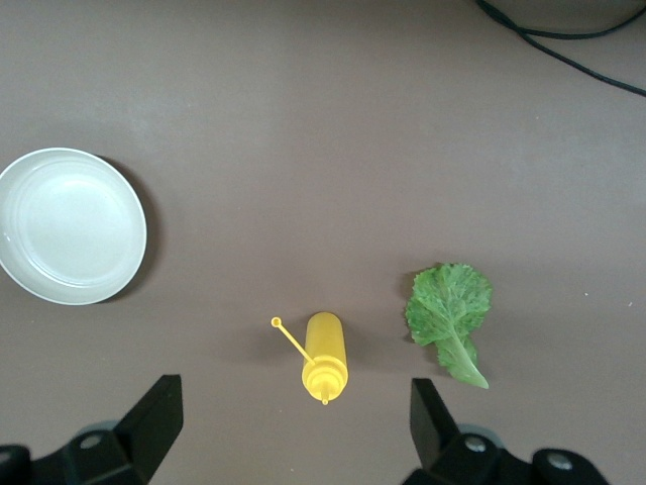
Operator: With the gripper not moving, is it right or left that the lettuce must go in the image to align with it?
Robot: left
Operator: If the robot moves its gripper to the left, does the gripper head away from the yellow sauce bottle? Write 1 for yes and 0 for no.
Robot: 1
